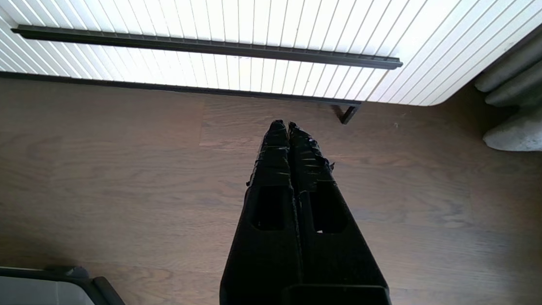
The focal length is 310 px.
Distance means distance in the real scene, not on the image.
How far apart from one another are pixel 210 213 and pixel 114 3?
16.60 inches

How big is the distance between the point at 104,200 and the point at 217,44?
1.393 ft

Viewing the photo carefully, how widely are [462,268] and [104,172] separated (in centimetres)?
78.4

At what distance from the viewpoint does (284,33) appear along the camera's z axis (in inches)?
17.35

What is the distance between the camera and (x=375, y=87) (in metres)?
0.571

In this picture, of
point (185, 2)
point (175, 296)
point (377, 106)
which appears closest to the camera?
point (185, 2)

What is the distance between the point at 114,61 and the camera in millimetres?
533

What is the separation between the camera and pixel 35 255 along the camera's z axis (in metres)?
0.604

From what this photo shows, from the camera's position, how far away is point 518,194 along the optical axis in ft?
2.382

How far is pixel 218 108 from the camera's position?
0.740 metres

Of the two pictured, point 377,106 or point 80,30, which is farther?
point 377,106

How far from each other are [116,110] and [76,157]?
13.7 centimetres

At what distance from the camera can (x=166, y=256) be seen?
621 millimetres

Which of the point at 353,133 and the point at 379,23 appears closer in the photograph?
the point at 379,23

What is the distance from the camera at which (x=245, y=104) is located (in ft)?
2.456

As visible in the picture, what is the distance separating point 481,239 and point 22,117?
1069 mm

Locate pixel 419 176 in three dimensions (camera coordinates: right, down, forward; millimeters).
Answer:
(337, 55, 722)

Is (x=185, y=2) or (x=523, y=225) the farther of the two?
(x=523, y=225)

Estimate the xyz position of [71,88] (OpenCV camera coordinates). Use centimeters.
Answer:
(-48.5, -15.4, 73.4)

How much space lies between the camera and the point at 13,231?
616 millimetres

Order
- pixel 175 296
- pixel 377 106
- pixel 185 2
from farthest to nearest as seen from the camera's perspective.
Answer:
pixel 377 106
pixel 175 296
pixel 185 2

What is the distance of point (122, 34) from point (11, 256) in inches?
20.02

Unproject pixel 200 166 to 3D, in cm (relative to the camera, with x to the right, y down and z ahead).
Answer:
(-15.8, 3.1, 69.0)
